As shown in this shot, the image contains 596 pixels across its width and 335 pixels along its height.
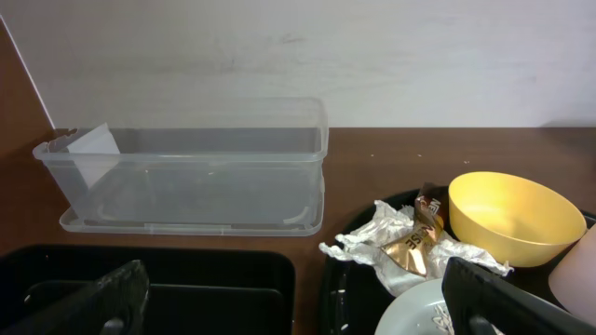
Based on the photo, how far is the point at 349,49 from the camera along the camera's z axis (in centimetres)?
56.1

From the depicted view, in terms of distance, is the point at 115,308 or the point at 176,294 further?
the point at 176,294

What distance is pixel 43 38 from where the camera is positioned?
574 millimetres

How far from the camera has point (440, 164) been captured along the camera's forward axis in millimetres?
498

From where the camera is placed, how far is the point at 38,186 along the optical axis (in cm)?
45.6

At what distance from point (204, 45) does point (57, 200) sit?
1.160 ft

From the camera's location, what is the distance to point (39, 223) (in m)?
0.38

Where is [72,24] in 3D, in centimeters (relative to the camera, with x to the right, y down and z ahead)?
(-42.2, -26.9, 55.8)

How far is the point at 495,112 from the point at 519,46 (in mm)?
124

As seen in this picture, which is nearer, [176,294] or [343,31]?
[176,294]

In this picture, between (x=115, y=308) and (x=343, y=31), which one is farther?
(x=343, y=31)

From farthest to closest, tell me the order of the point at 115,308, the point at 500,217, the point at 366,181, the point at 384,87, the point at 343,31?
the point at 384,87, the point at 343,31, the point at 366,181, the point at 500,217, the point at 115,308

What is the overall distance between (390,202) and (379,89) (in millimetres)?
297

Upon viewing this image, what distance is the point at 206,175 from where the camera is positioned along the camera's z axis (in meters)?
0.33

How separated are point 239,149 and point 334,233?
0.25 m

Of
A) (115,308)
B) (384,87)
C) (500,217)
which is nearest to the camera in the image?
(115,308)

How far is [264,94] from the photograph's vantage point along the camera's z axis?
0.61 metres

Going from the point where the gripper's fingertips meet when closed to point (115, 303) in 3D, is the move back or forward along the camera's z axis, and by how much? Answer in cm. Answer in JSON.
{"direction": "back", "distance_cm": 1.8}

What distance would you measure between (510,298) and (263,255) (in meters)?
0.22

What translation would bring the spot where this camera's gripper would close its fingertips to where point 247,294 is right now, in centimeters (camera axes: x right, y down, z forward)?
(-4.7, 8.3, 18.5)

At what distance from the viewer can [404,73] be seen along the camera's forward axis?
0.57m

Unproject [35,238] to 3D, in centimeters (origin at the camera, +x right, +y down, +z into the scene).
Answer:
(-31.5, 8.4, 35.9)

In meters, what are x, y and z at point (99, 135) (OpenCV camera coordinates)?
(-0.282, -0.047, 0.424)

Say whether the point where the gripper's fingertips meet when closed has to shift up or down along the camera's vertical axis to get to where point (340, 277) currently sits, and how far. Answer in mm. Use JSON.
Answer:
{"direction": "down", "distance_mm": 73}

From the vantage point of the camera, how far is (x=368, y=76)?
583mm

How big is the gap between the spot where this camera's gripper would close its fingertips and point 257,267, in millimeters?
192

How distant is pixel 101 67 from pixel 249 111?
30.4cm
